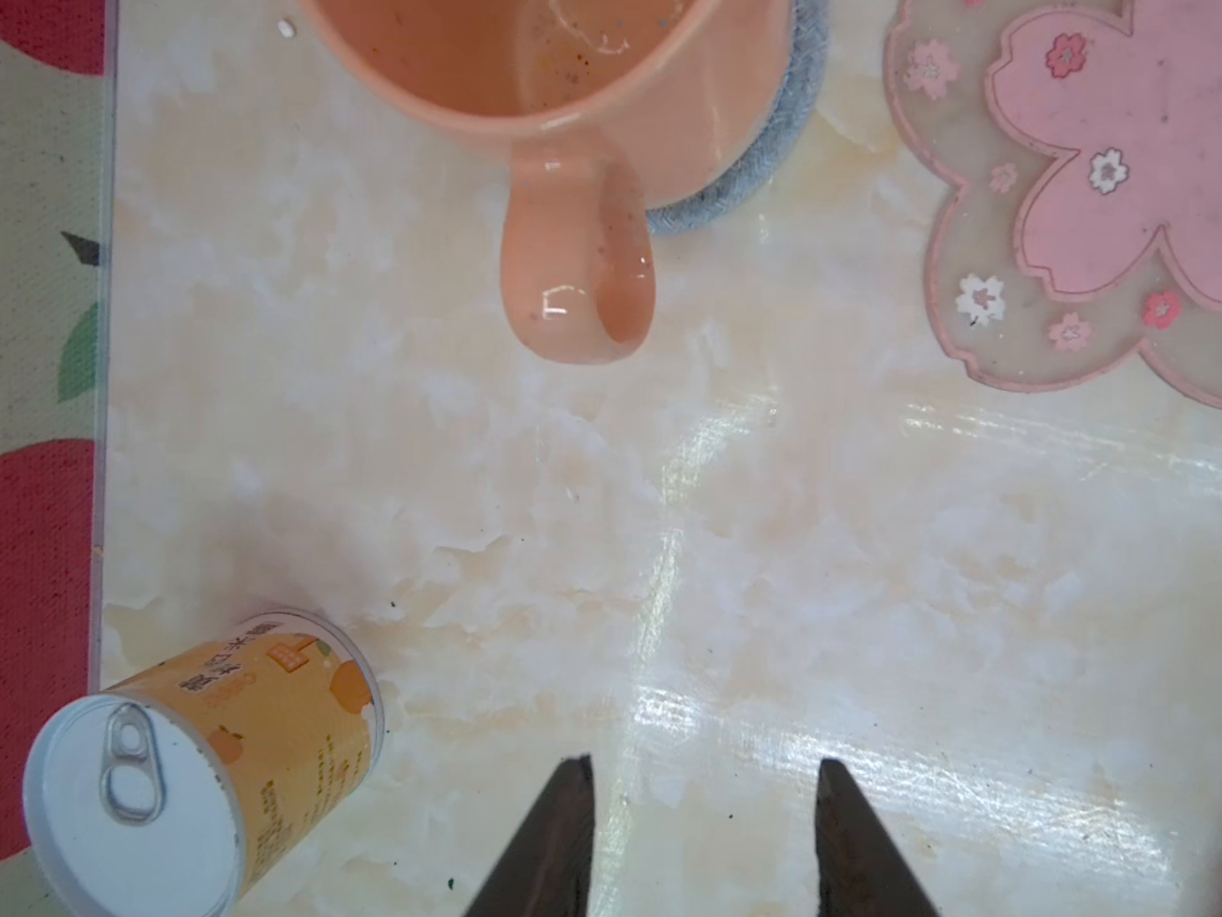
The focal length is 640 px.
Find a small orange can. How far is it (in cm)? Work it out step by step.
Position in the image: (190, 771)
Edges: (121, 682), (286, 852)
Size in pixels = sqrt((286 - 121)^2 + (852 - 682)^2) = 237 px
Physical size ≈ 6.7 cm
Depth = focal length * physical size / size in pixels = 640 * 6.7 / 237 = 18.1 cm
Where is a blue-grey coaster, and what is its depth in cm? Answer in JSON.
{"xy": [775, 150], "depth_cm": 18.9}
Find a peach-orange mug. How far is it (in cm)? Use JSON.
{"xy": [558, 7], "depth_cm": 18.6}
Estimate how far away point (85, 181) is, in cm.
28.4
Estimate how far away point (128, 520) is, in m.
0.249
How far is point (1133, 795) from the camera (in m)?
0.196
